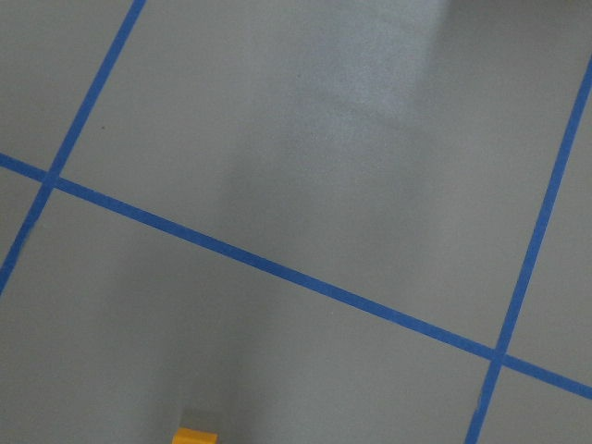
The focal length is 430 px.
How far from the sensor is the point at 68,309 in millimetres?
343

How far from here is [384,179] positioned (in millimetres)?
370

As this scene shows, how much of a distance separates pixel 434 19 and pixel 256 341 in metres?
0.326

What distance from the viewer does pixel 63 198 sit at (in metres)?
0.353

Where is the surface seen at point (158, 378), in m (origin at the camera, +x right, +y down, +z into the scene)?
(-0.110, 0.126, 0.340)

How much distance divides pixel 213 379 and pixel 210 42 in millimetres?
286

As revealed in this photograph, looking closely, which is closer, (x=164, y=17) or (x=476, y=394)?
(x=476, y=394)

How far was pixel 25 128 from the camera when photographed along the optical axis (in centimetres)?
35.8

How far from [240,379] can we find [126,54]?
0.292 metres

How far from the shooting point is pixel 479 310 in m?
0.361

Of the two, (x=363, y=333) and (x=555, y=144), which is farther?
(x=555, y=144)

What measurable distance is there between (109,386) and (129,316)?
0.055 meters

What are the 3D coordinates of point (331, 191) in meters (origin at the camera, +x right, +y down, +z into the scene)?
(0.029, -0.025, 0.366)

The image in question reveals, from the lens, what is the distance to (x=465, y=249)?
14.42 inches

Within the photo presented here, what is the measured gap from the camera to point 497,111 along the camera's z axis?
38.3 centimetres

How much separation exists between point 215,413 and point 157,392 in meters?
0.048

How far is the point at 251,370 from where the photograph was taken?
0.345 metres

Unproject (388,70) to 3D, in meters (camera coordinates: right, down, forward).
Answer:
(0.081, -0.134, 0.382)

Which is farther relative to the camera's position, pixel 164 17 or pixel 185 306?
pixel 164 17

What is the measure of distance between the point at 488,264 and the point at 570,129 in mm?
147

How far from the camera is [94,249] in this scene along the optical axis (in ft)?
1.146
